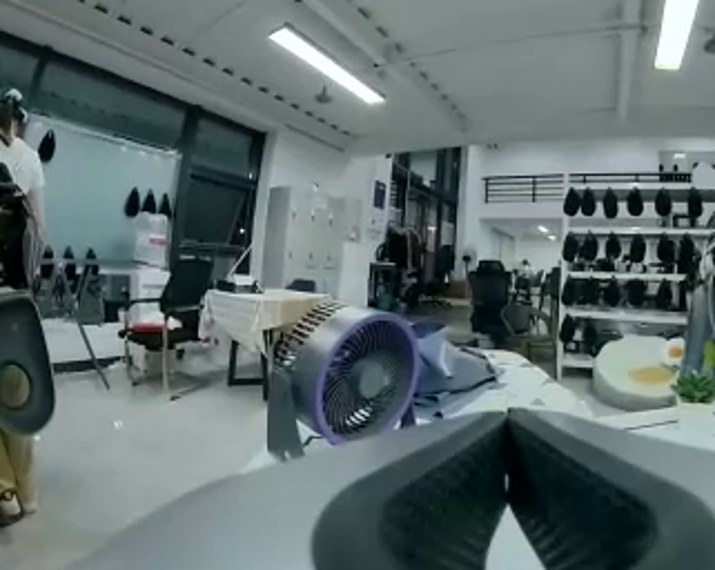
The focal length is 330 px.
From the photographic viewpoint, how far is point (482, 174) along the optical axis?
4.96 m

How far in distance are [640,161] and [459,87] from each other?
324.1cm

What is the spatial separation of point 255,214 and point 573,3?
12.552ft

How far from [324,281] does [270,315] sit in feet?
5.94

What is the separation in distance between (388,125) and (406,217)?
4.540 ft

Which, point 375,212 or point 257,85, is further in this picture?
point 375,212

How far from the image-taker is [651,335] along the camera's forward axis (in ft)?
7.33

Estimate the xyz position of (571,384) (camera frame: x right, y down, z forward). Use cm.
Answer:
(172.2, 90.6, 241.0)

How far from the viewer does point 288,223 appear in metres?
3.79

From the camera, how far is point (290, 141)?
4.10 metres

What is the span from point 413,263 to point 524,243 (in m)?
1.86

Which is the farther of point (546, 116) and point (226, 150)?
point (226, 150)

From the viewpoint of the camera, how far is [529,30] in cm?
185.2

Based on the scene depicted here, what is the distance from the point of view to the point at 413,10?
1988mm

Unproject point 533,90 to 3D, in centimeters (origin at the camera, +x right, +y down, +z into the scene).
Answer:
(157.3, -193.5, 263.6)

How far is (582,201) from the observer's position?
2.48m

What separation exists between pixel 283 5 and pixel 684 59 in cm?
321.6

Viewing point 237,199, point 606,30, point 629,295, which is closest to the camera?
point 606,30

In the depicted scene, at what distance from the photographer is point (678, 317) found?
1.91 metres

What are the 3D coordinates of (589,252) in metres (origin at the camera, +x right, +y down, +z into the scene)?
(1.978, -0.261, 2.440)

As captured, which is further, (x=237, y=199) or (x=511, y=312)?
(x=237, y=199)

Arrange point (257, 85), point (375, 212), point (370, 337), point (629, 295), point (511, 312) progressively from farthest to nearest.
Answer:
point (375, 212) > point (257, 85) > point (511, 312) > point (629, 295) > point (370, 337)

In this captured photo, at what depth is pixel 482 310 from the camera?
319.7cm
